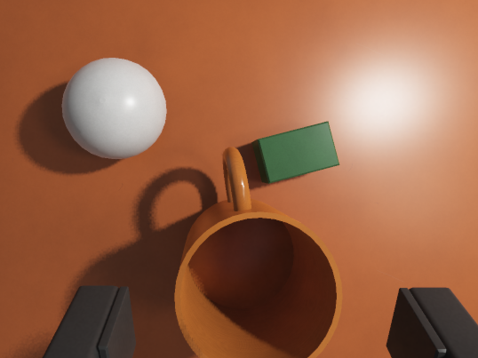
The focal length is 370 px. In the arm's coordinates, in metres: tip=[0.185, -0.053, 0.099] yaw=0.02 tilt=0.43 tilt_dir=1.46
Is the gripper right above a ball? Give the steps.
Ball: at (114, 108)
Spot straight below the gripper: (226, 226)
Error right in the image ≈ -0.069 m
Error up in the image ≈ 0.078 m
Image right, in the arm's axes = (cos(yaw), sin(yaw)) = (cos(0.02), sin(0.02)) = (1.000, 0.020)
Image up, in the arm's axes = (-sin(yaw), cos(yaw)) = (-0.020, 1.000)
Move = error right × image right + error up × image up = -0.069 × (1.000, 0.020) + 0.078 × (-0.020, 1.000) = (-0.071, 0.077) m
New position = tip + move = (0.185, -0.053) + (-0.071, 0.077) = (0.114, 0.024) m
Length of the move = √((-0.071)² + 0.077²) = 0.105 m
Lined up (within 0.02 m)? 0.105 ≥ 0.02, so no
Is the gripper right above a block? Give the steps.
Block: at (295, 153)
Spot straight below the gripper: (226, 226)
Error right in the image ≈ 0.046 m
Error up in the image ≈ 0.055 m
Image right, in the arm's axes = (cos(yaw), sin(yaw)) = (cos(0.02), sin(0.02)) = (1.000, 0.020)
Image up, in the arm's axes = (-sin(yaw), cos(yaw)) = (-0.020, 1.000)
Move = error right × image right + error up × image up = 0.046 × (1.000, 0.020) + 0.055 × (-0.020, 1.000) = (0.045, 0.056) m
New position = tip + move = (0.185, -0.053) + (0.045, 0.056) = (0.230, 0.003) m
Length of the move = √(0.045² + 0.056²) = 0.072 m
Lined up (within 0.02 m)? 0.072 ≥ 0.02, so no
